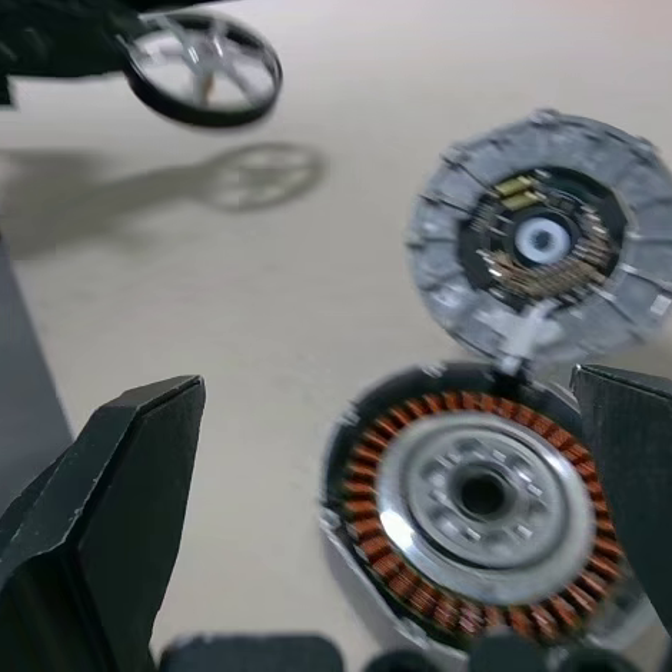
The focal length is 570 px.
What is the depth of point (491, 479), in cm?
16.1
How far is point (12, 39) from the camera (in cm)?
25.4
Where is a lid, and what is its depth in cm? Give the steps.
Pixel: (551, 236)
Edge pixels: (508, 126), (592, 356)
Size in the image = √((592 - 508)² + (356 - 126)²) = 245 px
Physical size ≈ 8.5 cm
Depth = focal length · physical size / size in the image = 570 · 8.5 / 245 = 19.8 cm
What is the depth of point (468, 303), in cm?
19.1
